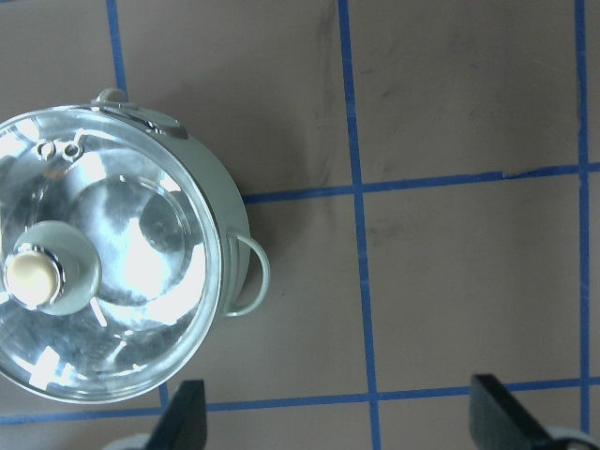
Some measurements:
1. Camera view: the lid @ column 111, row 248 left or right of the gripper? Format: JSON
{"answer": "left"}
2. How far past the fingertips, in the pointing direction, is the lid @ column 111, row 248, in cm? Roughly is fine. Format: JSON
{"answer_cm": 24}
